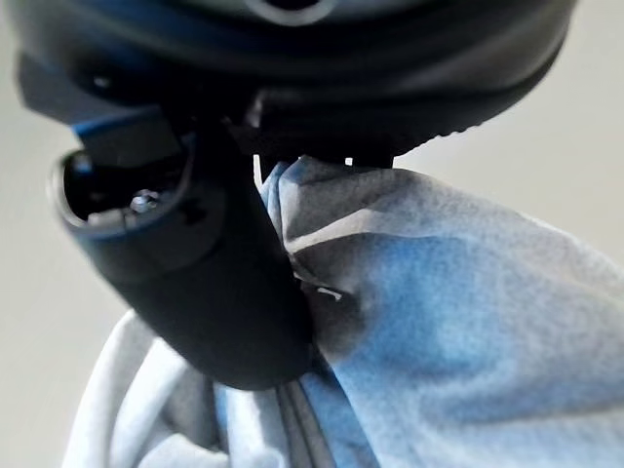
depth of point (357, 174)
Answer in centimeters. Roughly 9.2cm.
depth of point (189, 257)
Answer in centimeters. Roughly 5.8cm.
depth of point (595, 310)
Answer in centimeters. Roughly 6.8cm.
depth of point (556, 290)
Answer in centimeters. Roughly 7.1cm.
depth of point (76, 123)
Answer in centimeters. Roughly 5.3cm.
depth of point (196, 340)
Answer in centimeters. Roughly 7.0cm.
